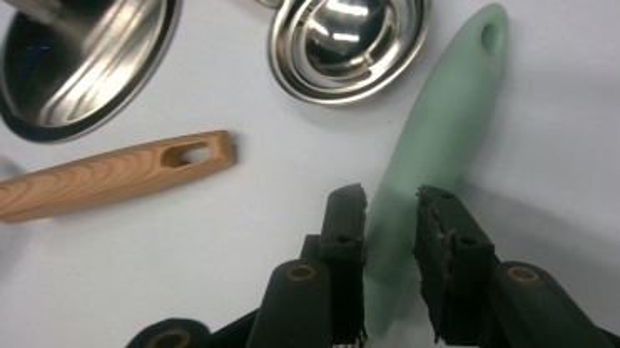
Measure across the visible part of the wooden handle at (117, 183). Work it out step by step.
Real span: about 2.2 cm
Endpoints: (110, 153), (122, 200)
Apparent span = sqrt((122 - 110)^2 + (200 - 153)^2) = 49 px
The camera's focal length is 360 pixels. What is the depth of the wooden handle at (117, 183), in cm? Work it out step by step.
Depth = focal length * real span / apparent span = 360 * 2.2 / 49 = 16.2 cm
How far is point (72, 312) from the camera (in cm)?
17.6
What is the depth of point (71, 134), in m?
0.204
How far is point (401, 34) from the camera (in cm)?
14.4
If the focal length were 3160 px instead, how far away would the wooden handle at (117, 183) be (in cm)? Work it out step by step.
Depth = focal length * real span / apparent span = 3160 * 2.2 / 49 = 141.9 cm
